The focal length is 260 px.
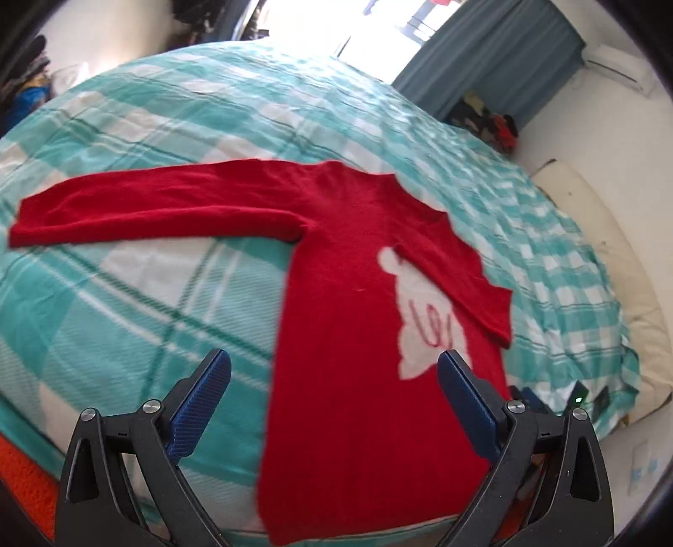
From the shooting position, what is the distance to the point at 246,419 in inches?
5.53

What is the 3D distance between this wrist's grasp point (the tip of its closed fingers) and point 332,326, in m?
0.07

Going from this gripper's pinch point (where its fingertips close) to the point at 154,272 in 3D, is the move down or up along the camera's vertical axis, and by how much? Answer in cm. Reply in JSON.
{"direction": "up", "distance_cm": 3.9}

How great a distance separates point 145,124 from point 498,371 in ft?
1.99

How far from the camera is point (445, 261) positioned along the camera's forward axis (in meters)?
0.37

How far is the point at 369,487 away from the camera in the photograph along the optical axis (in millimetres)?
146

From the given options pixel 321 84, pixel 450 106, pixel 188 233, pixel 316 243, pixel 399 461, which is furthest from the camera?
pixel 450 106

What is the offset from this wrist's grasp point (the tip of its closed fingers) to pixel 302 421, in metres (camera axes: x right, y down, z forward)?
(-0.021, 0.059, 0.022)

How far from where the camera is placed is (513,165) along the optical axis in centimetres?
123.2

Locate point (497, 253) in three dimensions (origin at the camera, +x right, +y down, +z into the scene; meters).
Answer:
(0.420, -0.064, 0.569)

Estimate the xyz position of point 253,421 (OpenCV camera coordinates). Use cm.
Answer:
(-5.1, 9.0, 14.2)

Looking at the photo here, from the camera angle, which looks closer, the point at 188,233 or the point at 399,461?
the point at 399,461

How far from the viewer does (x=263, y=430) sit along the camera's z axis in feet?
0.46

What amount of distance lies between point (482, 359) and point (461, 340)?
52mm

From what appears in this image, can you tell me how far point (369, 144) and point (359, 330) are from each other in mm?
412

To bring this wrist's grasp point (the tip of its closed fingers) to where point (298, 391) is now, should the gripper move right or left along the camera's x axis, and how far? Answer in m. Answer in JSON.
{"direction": "left", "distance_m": 0.023}

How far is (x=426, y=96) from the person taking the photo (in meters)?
1.65

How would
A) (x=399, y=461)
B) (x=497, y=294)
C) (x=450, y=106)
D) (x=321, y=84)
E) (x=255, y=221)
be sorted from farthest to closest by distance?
(x=450, y=106), (x=321, y=84), (x=497, y=294), (x=255, y=221), (x=399, y=461)

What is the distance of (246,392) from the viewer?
0.15 meters

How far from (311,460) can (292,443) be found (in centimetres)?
1.8

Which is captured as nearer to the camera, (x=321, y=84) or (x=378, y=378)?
(x=378, y=378)

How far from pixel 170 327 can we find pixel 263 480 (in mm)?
116

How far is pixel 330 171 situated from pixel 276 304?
219mm

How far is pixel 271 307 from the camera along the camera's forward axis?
194 mm

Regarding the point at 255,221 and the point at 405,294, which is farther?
the point at 405,294

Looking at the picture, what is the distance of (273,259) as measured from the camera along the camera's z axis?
0.728ft

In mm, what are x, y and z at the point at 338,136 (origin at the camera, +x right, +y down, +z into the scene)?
(9, -265, 432)
